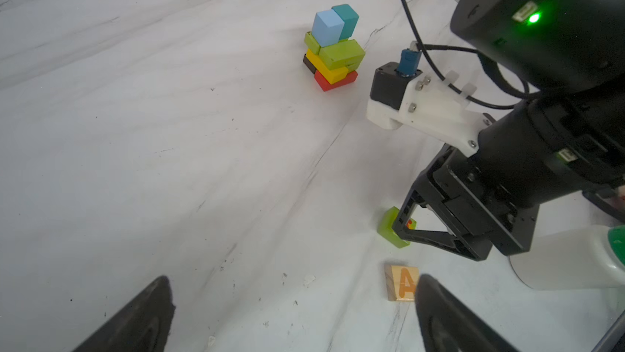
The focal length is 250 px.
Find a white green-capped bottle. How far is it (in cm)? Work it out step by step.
Pixel: (576, 259)
Endpoints: (579, 228), (582, 288)
Size in the image = sqrt((582 - 579)^2 + (288 - 228)^2) = 60 px
Actual size ≈ 5.5 cm
Distance = focal length * actual size / size in the image = 250 * 5.5 / 60 = 22.9 cm
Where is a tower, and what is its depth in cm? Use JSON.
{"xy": [333, 48], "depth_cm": 34.6}
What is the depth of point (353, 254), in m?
0.26
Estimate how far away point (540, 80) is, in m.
0.12
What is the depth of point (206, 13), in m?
0.40
